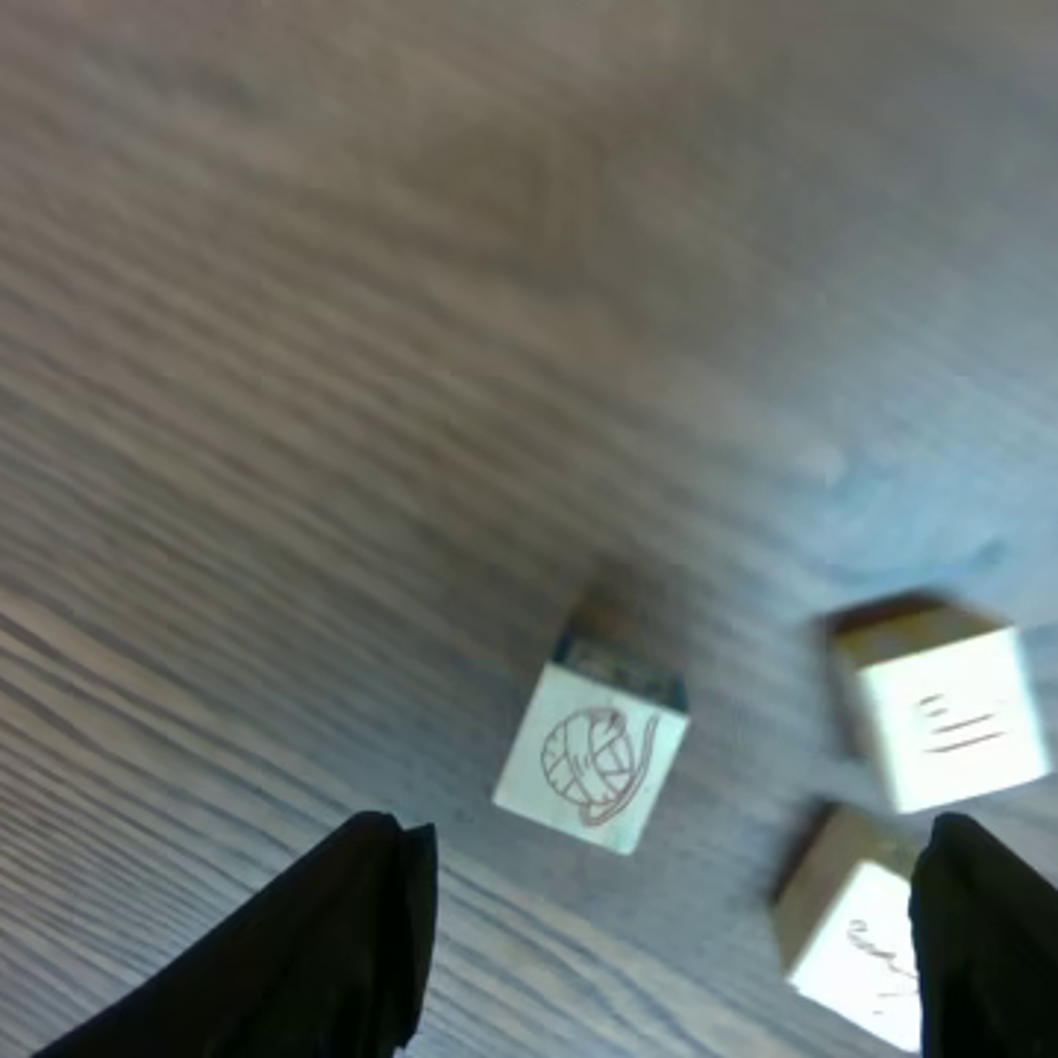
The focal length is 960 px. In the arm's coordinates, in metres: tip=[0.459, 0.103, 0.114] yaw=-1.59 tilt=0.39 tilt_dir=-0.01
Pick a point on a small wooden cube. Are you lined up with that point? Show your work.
Small wooden cube: at (609, 709)
Going straight down, the gripper lands at: (638, 669)
Error right in the picture ~ -0.006 m
Error up in the picture ~ -0.006 m
Picture right, in the arm's axes = (cos(yaw), sin(yaw)) = (cos(-1.59), sin(-1.59)) = (-0.019, -1.000)
Picture up, in the arm's axes = (-sin(yaw), cos(yaw)) = (1.000, -0.019)
Move = error right * picture right + error up * picture up = -0.006 * (-0.019, -1.000) + (-0.006) * (1.000, -0.019) = (-0.006, 0.006) m
Target = tip + move = (0.459, 0.103) + (-0.006, 0.006) = (0.453, 0.109) m
Distance to move = sqrt((-0.006)**2 + 0.006**2) = 0.008 m
Lined up (within 0.02 m)? 0.008 < 0.02, so yes
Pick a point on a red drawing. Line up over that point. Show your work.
Red drawing: at (595, 765)
Going straight down, the gripper lands at: (638, 669)
Error right in the picture ~ -0.008 m
Error up in the picture ~ -0.016 m
Picture right, in the arm's axes = (cos(yaw), sin(yaw)) = (cos(-1.59), sin(-1.59)) = (-0.019, -1.000)
Picture up, in the arm's axes = (-sin(yaw), cos(yaw)) = (1.000, -0.019)
Move = error right * picture right + error up * picture up = -0.008 * (-0.019, -1.000) + (-0.016) * (1.000, -0.019) = (-0.016, 0.008) m
Target = tip + move = (0.459, 0.103) + (-0.016, 0.008) = (0.443, 0.111) m
Distance to move = sqrt((-0.016)**2 + 0.008**2) = 0.018 m
Lined up already (within 0.02 m)? 0.018 < 0.02, so yes
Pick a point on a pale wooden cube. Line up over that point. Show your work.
Pale wooden cube: at (844, 906)
Going straight down, the gripper lands at: (638, 669)
Error right in the picture ~ 0.041 m
Error up in the picture ~ -0.044 m
Picture right, in the arm's axes = (cos(yaw), sin(yaw)) = (cos(-1.59), sin(-1.59)) = (-0.019, -1.000)
Picture up, in the arm's axes = (-sin(yaw), cos(yaw)) = (1.000, -0.019)
Move = error right * picture right + error up * picture up = 0.041 * (-0.019, -1.000) + (-0.044) * (1.000, -0.019) = (-0.045, -0.040) m
Target = tip + move = (0.459, 0.103) + (-0.045, -0.040) = (0.414, 0.063) m
Distance to move = sqrt((-0.045)**2 + (-0.040)**2) = 0.060 m
Lined up already (within 0.02 m)? 0.060 >= 0.02, so no
